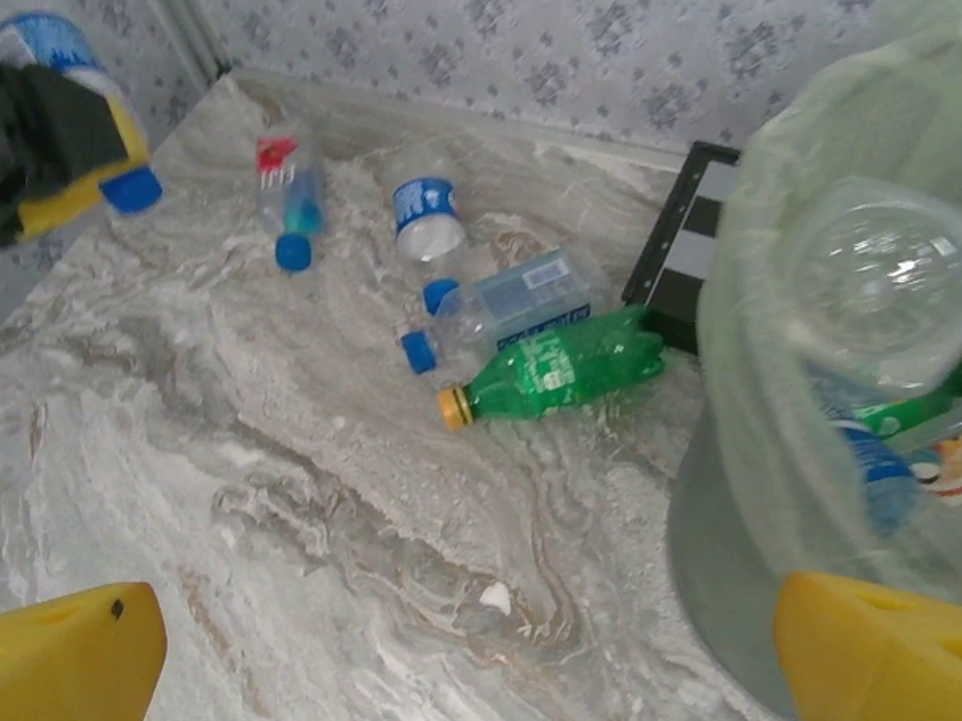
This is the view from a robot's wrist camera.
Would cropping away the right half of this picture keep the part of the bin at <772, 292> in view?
no

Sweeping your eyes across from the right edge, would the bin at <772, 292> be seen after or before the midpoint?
before

